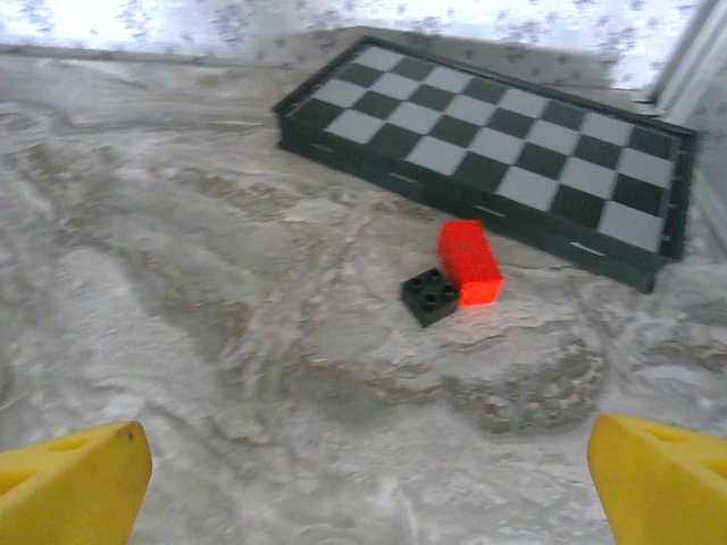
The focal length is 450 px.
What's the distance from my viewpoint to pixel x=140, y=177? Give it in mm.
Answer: 405 mm
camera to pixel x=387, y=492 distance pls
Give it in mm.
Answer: 251 mm
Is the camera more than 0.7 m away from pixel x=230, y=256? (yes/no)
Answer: No
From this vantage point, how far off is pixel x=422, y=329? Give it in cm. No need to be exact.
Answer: 32 cm
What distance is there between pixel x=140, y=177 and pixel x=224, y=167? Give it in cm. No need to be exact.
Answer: 8 cm
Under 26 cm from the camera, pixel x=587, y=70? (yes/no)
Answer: No
